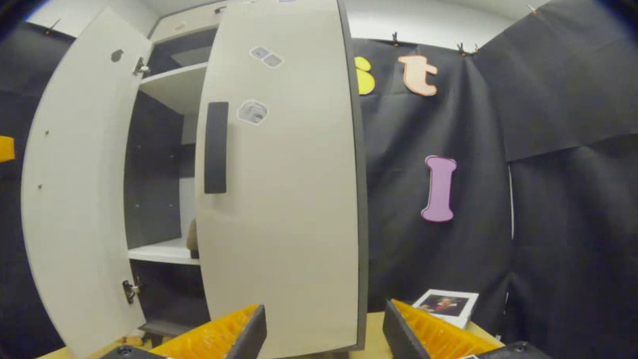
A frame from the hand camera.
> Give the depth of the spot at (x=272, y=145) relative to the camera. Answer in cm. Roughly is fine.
The spot at (x=272, y=145) sits about 37cm away.
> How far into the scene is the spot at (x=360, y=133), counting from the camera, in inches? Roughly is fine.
The spot at (x=360, y=133) sits about 16in away.
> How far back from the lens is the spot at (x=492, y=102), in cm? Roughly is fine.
Estimated at 92cm.
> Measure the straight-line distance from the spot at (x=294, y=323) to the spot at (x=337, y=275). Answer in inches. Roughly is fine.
My estimate is 4in.
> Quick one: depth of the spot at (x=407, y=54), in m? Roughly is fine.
1.05m.
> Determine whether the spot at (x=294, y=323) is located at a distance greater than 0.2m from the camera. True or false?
True
